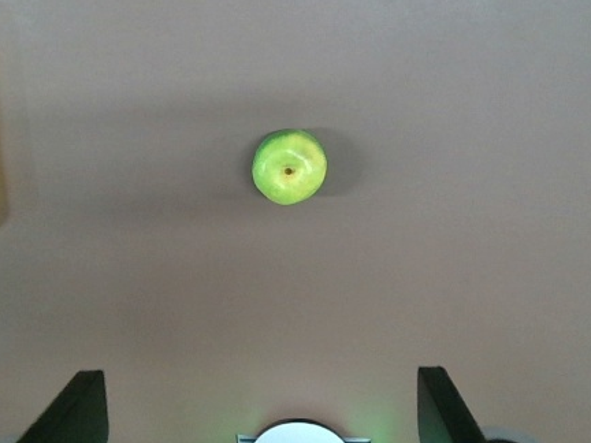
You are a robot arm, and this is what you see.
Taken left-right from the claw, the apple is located 6 millimetres right.
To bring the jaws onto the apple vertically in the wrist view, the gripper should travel 31 millimetres up.
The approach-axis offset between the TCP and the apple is 398 millimetres.
